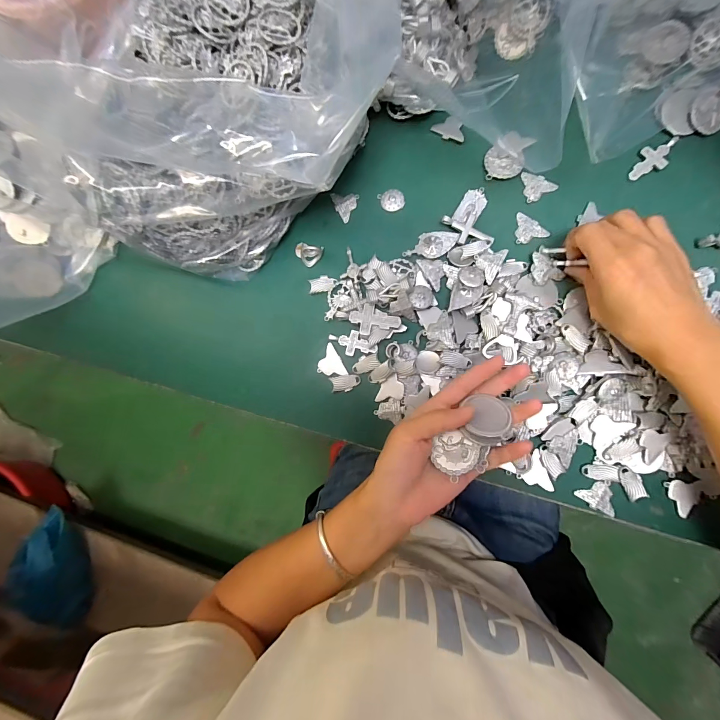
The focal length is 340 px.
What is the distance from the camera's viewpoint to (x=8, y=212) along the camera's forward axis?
13.49 inches

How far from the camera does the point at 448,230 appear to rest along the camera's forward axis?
34.1 cm

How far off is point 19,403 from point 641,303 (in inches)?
65.65

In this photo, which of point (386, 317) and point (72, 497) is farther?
point (72, 497)

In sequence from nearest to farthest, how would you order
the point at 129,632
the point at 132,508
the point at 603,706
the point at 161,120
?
1. the point at 603,706
2. the point at 129,632
3. the point at 161,120
4. the point at 132,508

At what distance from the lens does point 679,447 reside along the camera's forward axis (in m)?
0.292

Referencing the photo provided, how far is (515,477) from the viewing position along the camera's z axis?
0.316m

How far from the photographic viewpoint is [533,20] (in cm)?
32.5

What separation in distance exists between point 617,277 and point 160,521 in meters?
1.319

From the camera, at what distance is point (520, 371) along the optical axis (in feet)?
0.899

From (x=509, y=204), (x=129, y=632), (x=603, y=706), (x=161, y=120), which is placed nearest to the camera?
(x=603, y=706)

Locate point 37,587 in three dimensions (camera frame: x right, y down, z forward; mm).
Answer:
(-749, 527, 794)

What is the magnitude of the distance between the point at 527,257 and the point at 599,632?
0.466 metres

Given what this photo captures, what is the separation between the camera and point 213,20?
27.5cm

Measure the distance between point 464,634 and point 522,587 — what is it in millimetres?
193

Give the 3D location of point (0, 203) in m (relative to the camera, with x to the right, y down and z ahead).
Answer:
(-0.354, -0.155, 0.337)

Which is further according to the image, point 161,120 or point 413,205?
point 413,205

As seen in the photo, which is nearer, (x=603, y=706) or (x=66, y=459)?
(x=603, y=706)

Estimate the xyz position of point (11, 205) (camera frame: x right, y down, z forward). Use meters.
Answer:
(-0.343, -0.152, 0.336)

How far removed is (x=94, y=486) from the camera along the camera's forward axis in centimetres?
113.5

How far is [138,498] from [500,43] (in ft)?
4.535

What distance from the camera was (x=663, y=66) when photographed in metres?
0.318

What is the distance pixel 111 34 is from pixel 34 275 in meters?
0.255
